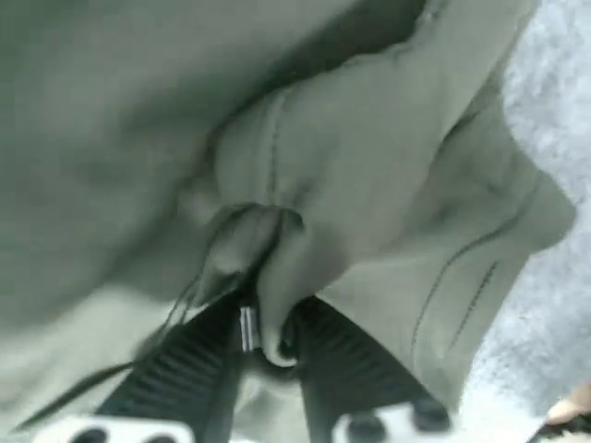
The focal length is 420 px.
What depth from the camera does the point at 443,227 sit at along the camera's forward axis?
126mm

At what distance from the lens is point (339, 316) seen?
0.372 feet

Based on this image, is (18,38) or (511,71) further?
(511,71)

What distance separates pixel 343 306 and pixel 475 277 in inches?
1.83

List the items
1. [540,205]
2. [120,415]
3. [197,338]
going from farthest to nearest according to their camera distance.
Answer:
[540,205]
[197,338]
[120,415]

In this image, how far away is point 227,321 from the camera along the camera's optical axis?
0.11 m

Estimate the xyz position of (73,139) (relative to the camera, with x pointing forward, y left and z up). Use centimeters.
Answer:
(8.9, 4.7, 1.8)

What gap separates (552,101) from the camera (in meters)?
0.12

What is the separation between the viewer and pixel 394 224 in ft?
0.39

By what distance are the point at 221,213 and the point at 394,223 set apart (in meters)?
0.05

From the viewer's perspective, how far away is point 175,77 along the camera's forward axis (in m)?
0.09

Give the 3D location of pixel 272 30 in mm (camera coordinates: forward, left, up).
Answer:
(90, 5, 41)

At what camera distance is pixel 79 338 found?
112 mm

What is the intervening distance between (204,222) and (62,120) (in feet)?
0.13

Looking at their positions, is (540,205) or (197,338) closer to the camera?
(197,338)

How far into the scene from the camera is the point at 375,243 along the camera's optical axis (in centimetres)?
11.9

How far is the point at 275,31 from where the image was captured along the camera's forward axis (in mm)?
90

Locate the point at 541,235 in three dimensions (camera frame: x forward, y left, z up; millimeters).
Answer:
(133, -79, -4)

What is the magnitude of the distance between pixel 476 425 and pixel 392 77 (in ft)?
0.60

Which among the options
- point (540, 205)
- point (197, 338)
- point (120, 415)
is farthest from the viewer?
point (540, 205)

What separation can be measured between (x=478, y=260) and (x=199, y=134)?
0.321 feet

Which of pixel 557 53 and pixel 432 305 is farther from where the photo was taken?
pixel 432 305

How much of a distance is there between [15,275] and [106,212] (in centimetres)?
2.5
